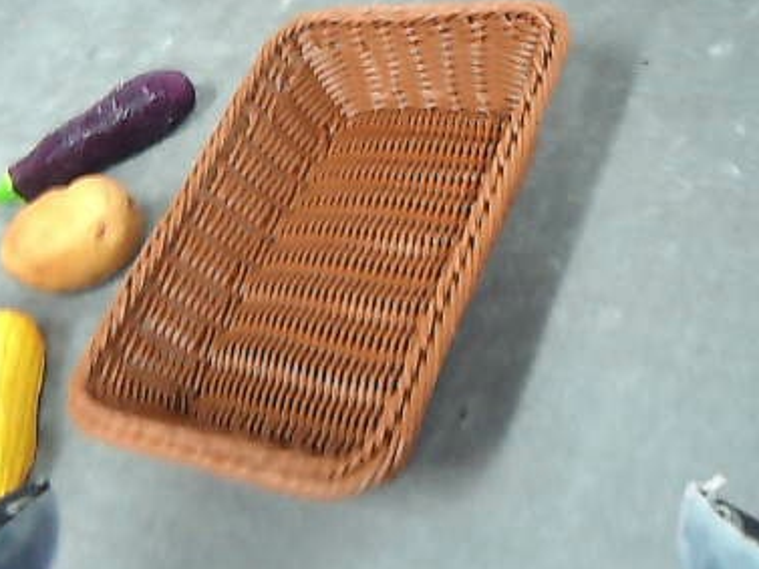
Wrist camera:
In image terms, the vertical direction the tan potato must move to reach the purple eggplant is up.
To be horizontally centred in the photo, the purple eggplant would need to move right.
